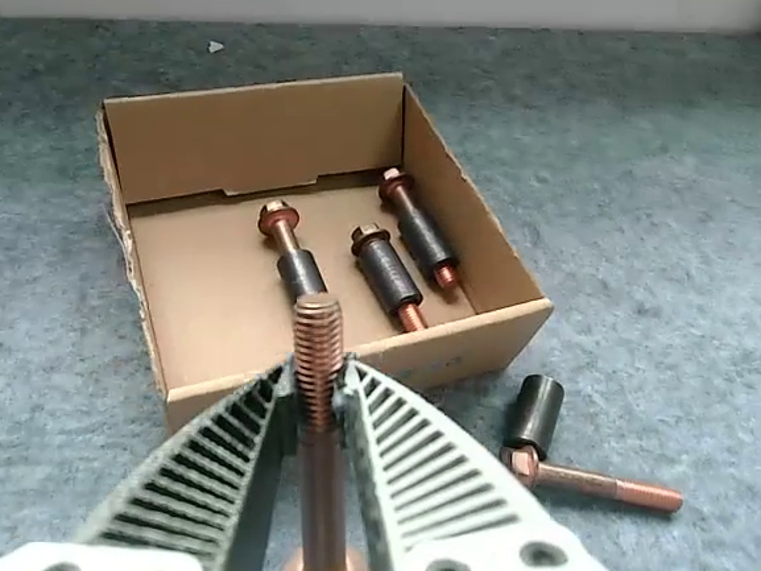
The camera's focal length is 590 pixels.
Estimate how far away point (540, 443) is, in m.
0.238
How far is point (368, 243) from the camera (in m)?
0.287
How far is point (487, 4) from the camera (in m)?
0.446
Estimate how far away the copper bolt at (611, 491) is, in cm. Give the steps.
Real size ≈ 7.3 cm
Edges: (502, 458), (676, 511)
Size in the image = √((676 − 502)² + (511 − 458)²) = 182 px
Depth = focal length × real size / size in the image = 590 × 7.3 / 182 = 23.7 cm
